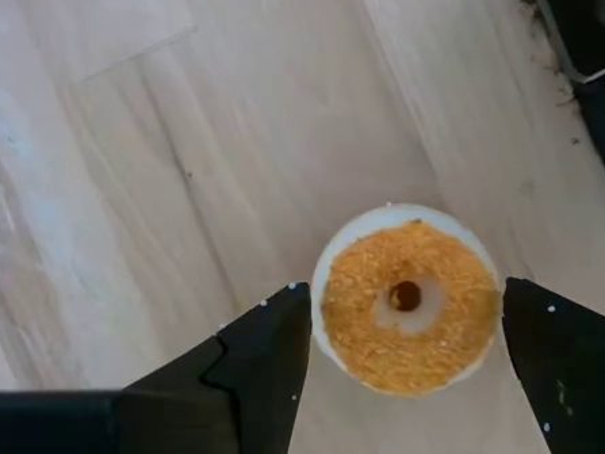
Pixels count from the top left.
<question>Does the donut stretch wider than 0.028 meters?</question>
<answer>yep</answer>
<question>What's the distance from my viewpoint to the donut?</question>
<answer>approx. 0.101 meters</answer>
